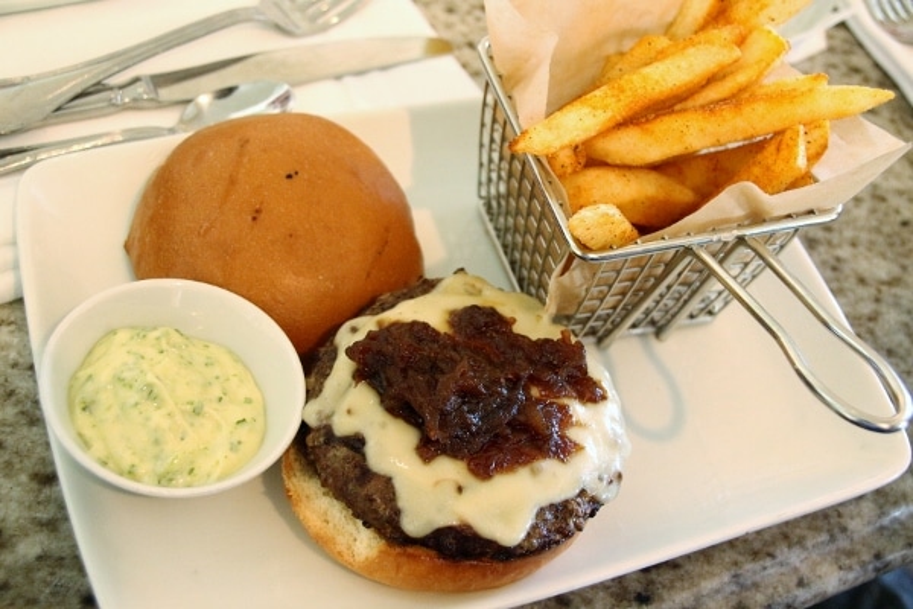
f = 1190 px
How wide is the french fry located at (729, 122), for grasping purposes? about 1.4 cm
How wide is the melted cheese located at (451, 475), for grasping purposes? about 9.5 cm
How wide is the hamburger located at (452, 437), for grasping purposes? about 10.7 cm
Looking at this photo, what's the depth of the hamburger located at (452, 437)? about 36.5 cm
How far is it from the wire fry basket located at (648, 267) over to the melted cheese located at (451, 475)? about 11.1 cm
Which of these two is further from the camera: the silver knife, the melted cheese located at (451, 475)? the silver knife
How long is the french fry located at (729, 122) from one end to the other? about 10.4 cm
